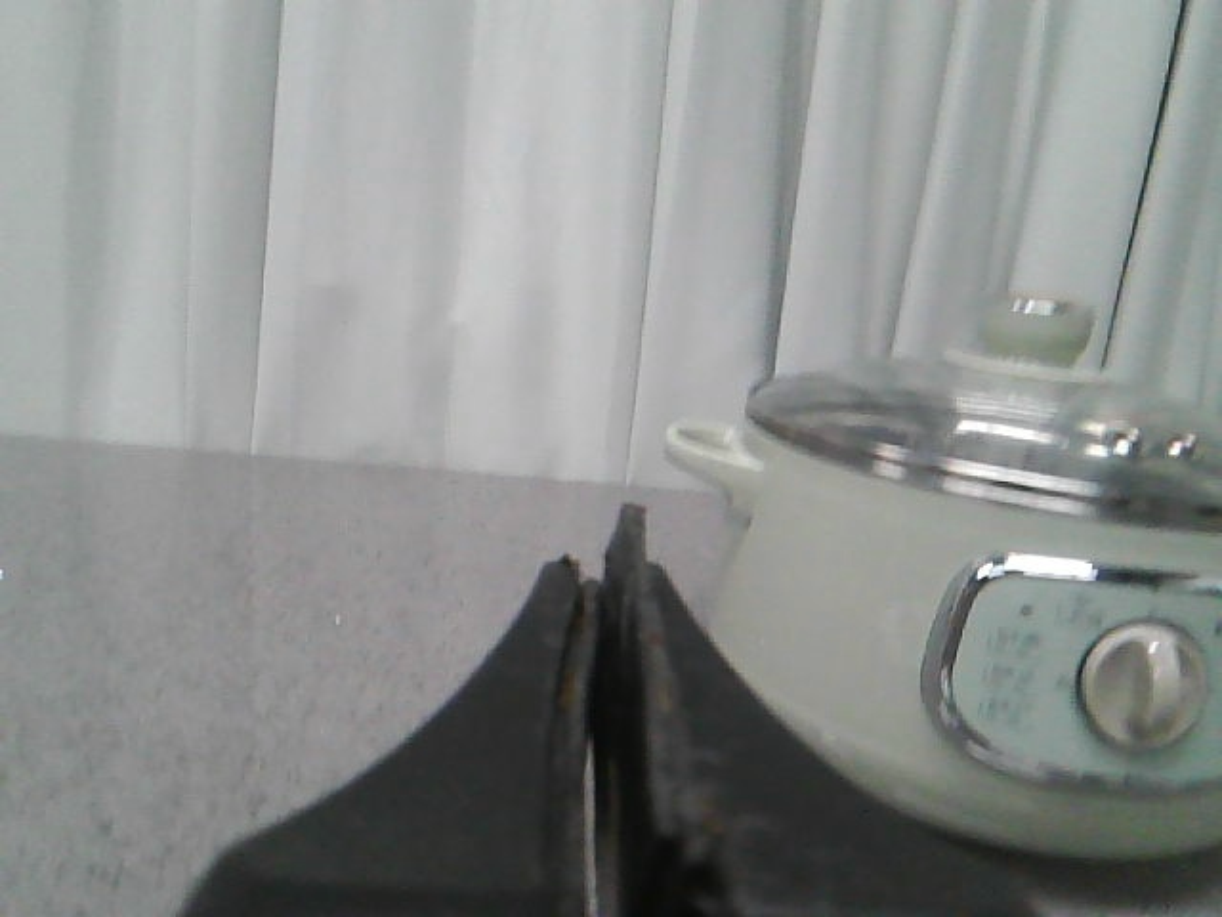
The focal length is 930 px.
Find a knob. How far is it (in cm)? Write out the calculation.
Pixel: (1142, 686)
Opposite edges: (1143, 621), (1143, 749)
Apparent size = 749 - 621 = 128 px
Physical size ~ 4.2 cm
Distance = focal length * physical size / apparent size = 930 * 4.2 / 128 = 30.5 cm
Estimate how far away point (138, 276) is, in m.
0.751
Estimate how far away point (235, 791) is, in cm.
34.1
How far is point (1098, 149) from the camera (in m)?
0.761
